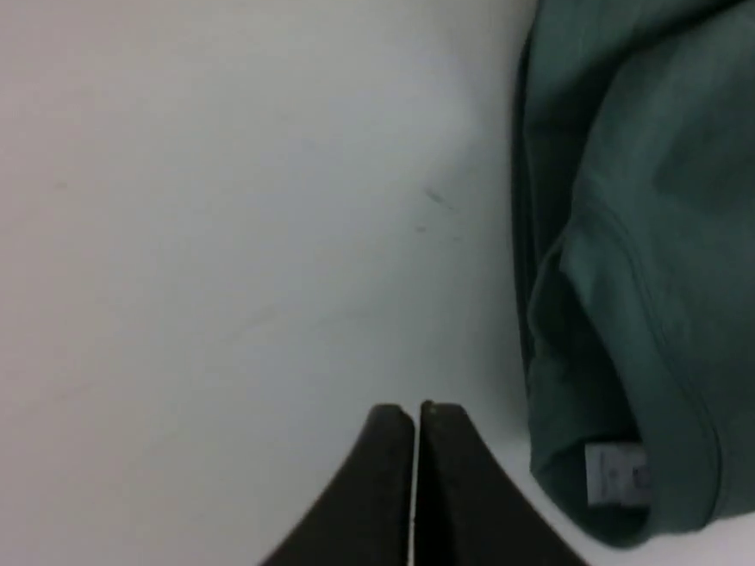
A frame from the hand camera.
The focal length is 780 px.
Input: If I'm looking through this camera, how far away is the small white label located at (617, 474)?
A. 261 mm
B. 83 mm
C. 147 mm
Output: A
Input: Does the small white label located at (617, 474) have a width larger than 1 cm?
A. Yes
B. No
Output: A
